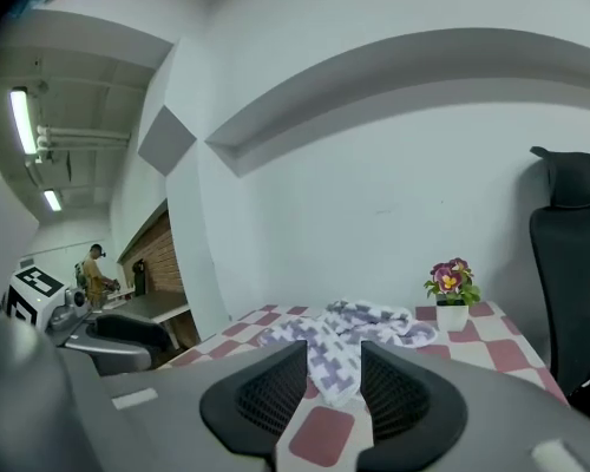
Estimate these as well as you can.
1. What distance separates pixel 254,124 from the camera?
Roughly 66.8 cm.
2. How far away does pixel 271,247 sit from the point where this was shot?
Roughly 73.8 cm.
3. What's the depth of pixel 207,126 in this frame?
Roughly 69.0 cm.
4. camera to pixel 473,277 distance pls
Roughly 34.3 cm.
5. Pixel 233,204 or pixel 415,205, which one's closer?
Pixel 415,205.
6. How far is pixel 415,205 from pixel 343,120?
Roughly 35.8 cm.
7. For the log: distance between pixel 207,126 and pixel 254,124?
Roughly 21.0 cm.
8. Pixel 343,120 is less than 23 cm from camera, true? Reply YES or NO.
NO.
